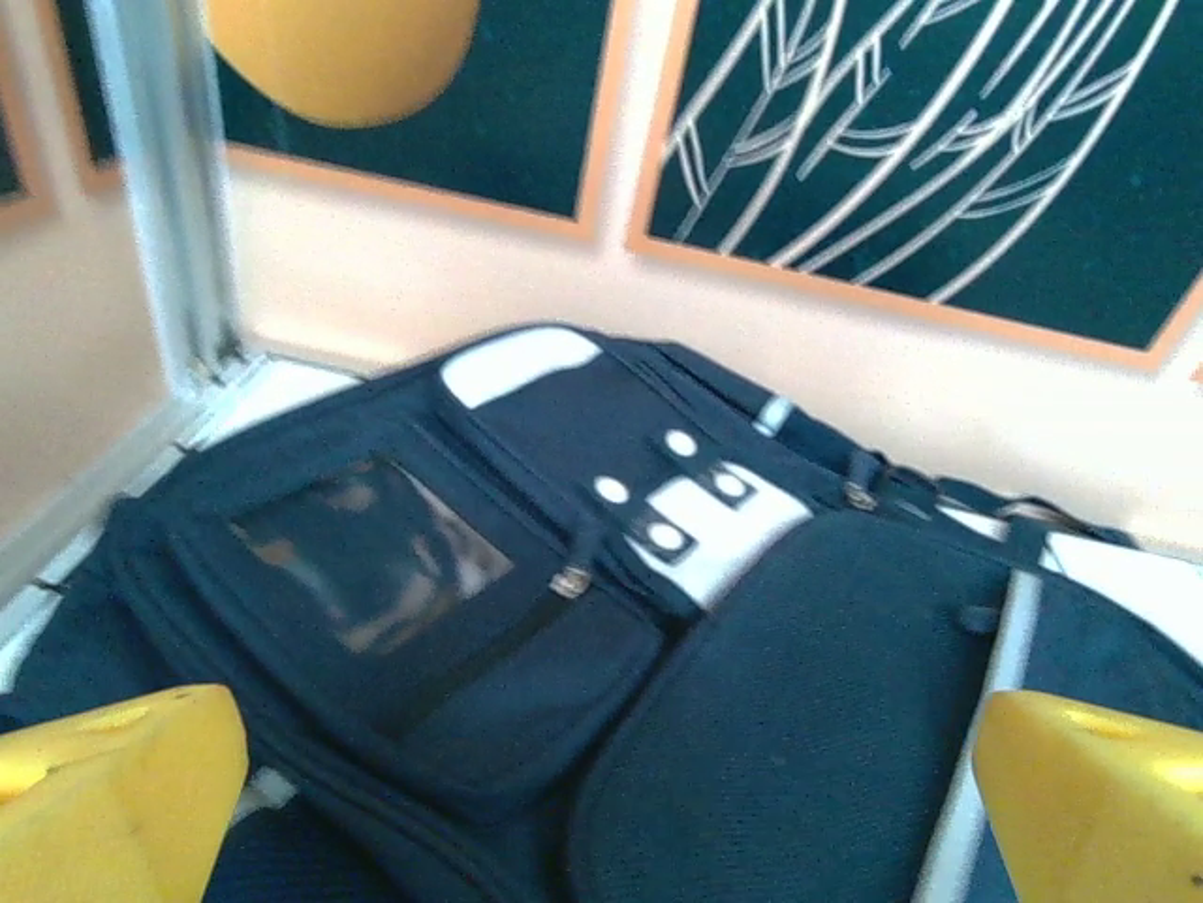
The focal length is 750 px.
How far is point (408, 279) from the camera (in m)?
0.465
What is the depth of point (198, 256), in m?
0.447
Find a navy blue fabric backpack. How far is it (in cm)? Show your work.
Location: (578, 625)
Endpoints: (57, 613), (1128, 613)
Size in the image = 1128 - 57 = 1071 px
True size ≈ 40.6 cm
Depth = focal length · true size / size in the image = 750 · 40.6 / 1071 = 28.4 cm
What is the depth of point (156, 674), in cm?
23.3
